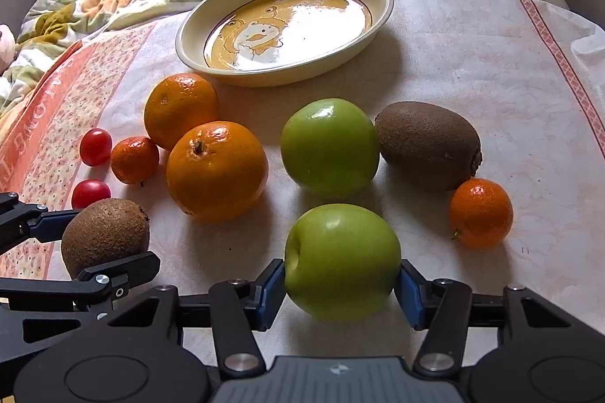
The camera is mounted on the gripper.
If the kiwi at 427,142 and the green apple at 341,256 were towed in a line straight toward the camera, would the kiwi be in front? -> no
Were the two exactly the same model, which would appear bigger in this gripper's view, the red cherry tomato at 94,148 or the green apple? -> the green apple
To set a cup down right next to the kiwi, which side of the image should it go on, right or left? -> right
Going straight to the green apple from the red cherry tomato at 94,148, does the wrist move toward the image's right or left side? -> right
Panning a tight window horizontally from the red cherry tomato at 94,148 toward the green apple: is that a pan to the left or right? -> right
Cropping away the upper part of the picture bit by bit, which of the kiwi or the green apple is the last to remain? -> the green apple
